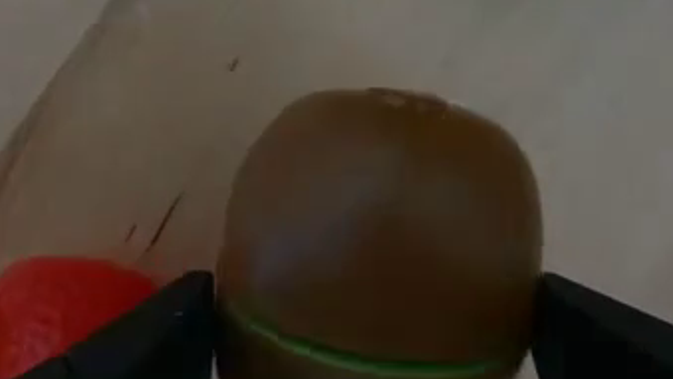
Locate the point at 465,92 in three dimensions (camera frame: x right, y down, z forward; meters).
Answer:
(0.025, -0.019, 0.128)

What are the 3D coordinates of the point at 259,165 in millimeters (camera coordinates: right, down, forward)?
(-12, -3, 95)

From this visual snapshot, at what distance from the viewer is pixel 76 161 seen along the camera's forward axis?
0.116m

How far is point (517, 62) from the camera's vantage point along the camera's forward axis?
129mm

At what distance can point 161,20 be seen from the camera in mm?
114

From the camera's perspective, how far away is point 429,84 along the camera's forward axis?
126 mm

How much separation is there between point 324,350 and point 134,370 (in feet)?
0.092

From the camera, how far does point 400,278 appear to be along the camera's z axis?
88mm

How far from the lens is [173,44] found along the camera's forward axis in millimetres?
115

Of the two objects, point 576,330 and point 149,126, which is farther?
point 149,126

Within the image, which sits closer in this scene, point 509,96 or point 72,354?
point 72,354

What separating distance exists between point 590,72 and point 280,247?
0.263ft

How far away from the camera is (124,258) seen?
121 millimetres

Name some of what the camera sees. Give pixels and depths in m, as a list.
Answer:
- brown kiwi [382,310]: 0.088 m

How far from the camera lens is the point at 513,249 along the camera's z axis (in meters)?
0.094

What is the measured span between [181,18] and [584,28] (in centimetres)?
7.9

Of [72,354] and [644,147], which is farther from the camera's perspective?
[644,147]
